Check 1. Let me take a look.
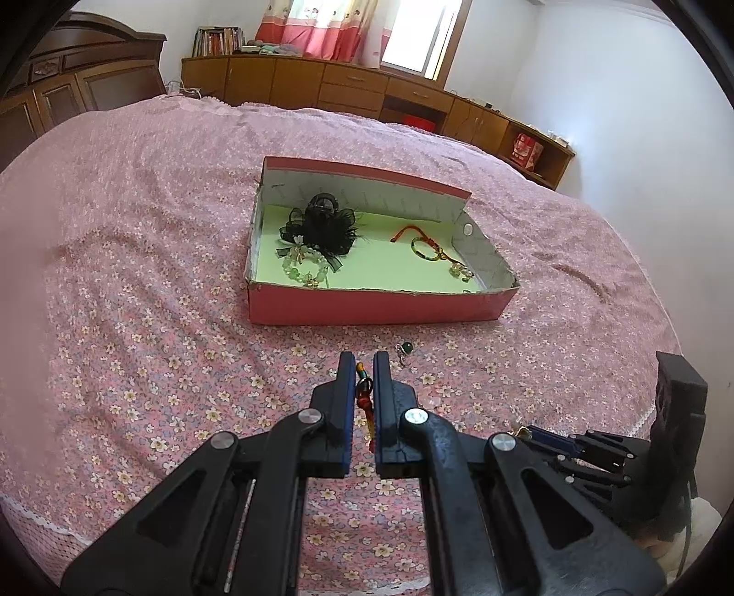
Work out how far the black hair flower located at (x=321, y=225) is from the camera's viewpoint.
29.6 centimeters
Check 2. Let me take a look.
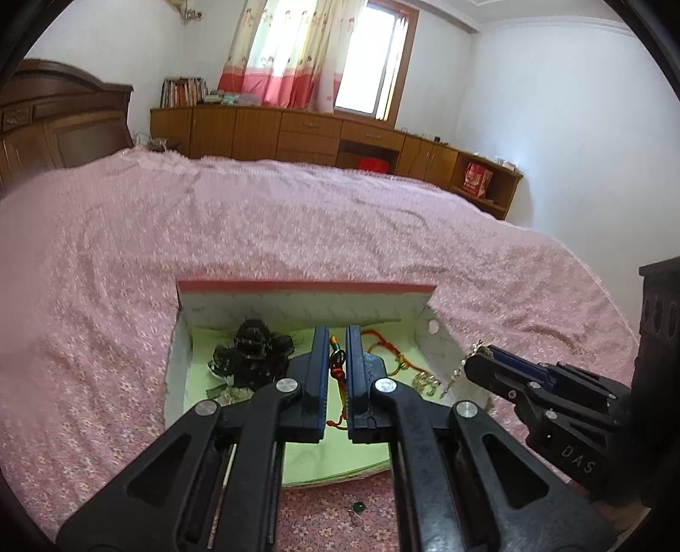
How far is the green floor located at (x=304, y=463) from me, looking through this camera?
16.7 centimeters
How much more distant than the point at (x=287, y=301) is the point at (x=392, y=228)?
29.6 centimeters
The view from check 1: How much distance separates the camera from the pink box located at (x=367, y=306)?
22.7 centimeters
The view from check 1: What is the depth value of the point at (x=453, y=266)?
34.8 centimeters
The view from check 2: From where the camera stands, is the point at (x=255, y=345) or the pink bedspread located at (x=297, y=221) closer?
The point at (x=255, y=345)
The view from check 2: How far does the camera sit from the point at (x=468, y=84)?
216.3 centimeters
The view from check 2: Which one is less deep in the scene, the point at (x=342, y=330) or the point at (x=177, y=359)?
The point at (x=177, y=359)
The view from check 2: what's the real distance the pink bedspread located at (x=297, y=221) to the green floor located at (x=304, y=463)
41.7 centimeters
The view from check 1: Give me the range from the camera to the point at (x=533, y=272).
38.2 centimeters
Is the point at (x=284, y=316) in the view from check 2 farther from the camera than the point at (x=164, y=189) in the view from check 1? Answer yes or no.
No
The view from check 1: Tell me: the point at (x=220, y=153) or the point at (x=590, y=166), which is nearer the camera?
The point at (x=220, y=153)
